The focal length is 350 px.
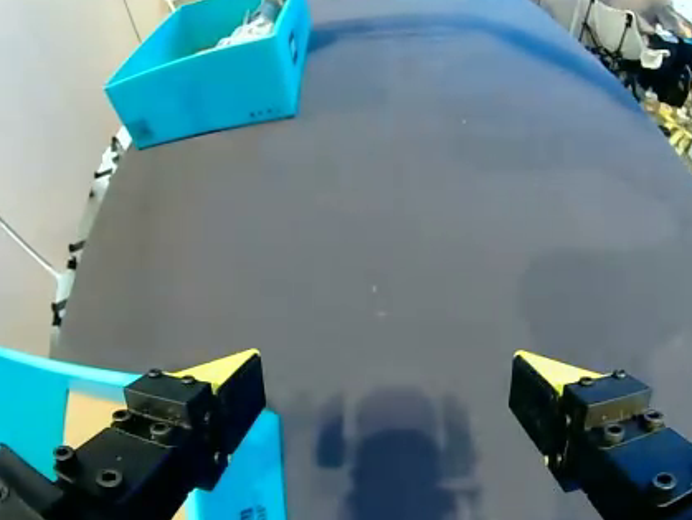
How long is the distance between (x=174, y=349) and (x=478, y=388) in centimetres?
30.2

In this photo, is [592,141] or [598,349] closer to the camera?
[598,349]

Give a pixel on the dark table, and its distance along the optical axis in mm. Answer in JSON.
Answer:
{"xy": [412, 200], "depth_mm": 389}

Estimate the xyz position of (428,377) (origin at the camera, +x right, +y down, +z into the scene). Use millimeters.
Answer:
(70, 105, 291)

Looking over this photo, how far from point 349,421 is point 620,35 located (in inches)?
88.05

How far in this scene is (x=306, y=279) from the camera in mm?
357

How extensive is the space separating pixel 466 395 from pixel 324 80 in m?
0.524

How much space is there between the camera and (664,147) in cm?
38.0

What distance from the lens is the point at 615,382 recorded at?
0.214 ft

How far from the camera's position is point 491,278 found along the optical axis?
1.075 feet

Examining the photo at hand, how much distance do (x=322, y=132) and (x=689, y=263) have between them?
0.541m

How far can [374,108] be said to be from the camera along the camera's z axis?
0.485m

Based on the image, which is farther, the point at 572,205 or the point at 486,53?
the point at 486,53

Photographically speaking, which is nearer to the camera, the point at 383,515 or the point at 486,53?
the point at 383,515

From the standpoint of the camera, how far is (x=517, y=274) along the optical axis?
12.78 inches

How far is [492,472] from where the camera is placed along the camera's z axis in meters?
0.238

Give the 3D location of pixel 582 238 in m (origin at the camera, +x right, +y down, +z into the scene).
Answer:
(0.266, -0.019, 0.331)

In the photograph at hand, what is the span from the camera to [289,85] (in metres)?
0.464
